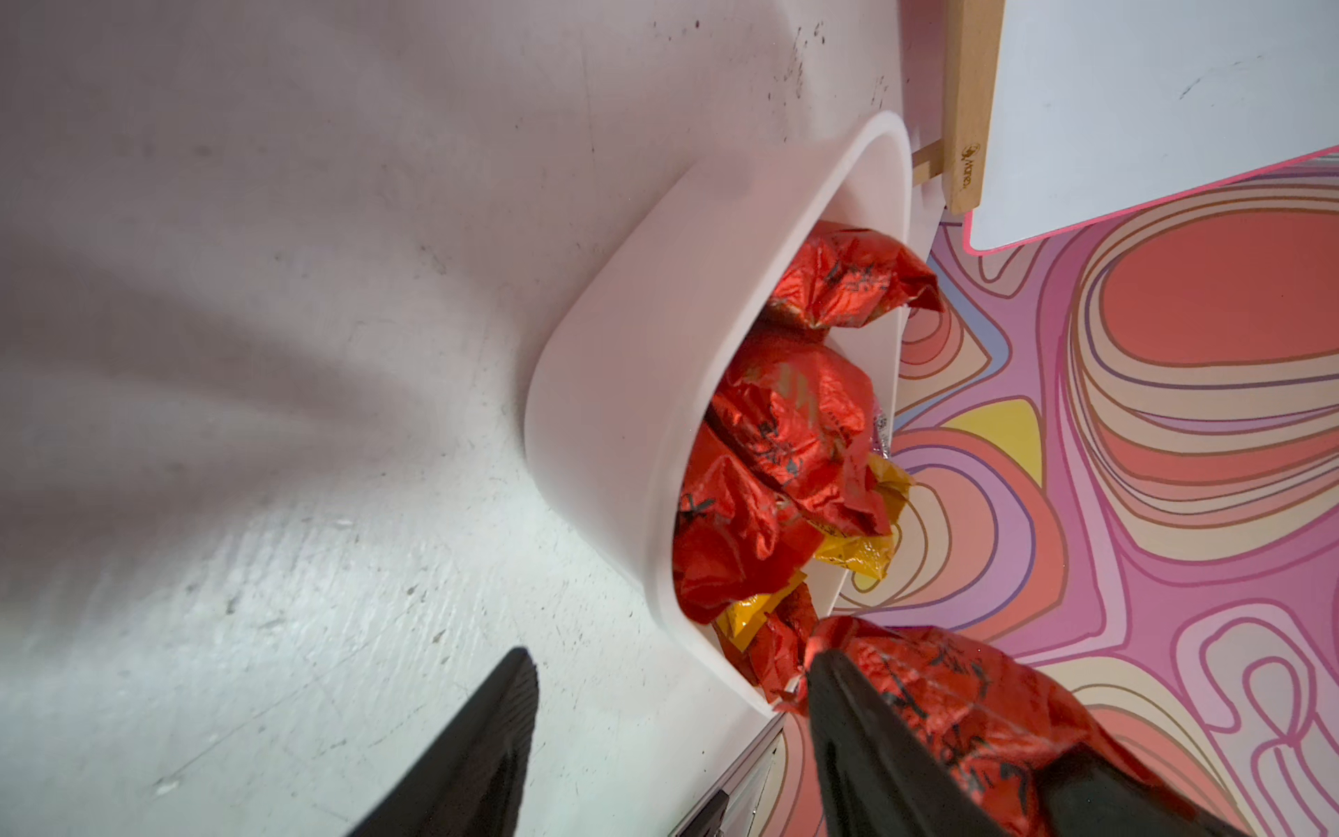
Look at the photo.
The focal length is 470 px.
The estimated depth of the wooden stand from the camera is 0.24 m.
